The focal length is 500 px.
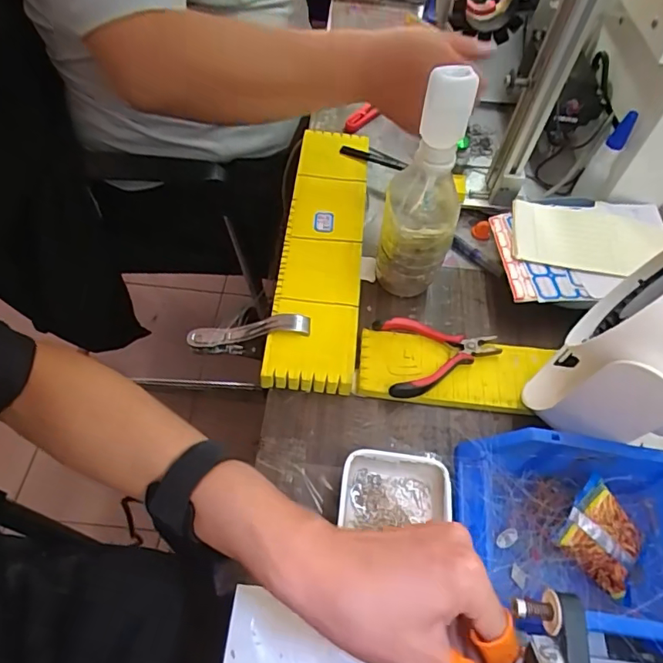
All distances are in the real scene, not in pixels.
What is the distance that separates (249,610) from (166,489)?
12.1 cm

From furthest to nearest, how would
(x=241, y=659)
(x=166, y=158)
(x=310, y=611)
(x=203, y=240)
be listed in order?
(x=203, y=240) → (x=166, y=158) → (x=241, y=659) → (x=310, y=611)

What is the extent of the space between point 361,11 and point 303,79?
64.8cm

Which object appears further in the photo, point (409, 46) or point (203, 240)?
point (203, 240)

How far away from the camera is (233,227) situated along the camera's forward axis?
0.766 m

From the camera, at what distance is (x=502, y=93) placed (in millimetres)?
726

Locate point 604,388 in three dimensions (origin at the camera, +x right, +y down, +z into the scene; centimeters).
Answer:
(18.6, 3.9, 34.1)

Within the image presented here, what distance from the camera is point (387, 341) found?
0.478 m

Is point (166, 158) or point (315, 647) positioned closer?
point (315, 647)

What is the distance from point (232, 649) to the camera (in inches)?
13.24

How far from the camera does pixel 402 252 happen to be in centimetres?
46.2

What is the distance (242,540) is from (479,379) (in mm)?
269

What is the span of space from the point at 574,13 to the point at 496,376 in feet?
0.982

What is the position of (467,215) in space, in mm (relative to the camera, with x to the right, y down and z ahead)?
(163, -139, 599)

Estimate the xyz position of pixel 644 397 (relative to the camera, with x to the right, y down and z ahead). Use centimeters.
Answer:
(20.2, 4.3, 32.4)

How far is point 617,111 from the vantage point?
0.539 m

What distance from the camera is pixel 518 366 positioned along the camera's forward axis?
468 millimetres

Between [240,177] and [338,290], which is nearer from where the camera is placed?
[338,290]

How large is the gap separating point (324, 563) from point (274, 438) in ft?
0.556

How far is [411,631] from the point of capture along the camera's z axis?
0.245 m

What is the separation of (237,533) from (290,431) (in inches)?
5.97

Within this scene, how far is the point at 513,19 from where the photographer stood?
0.595 metres

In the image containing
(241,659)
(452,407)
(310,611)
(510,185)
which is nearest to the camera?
(310,611)
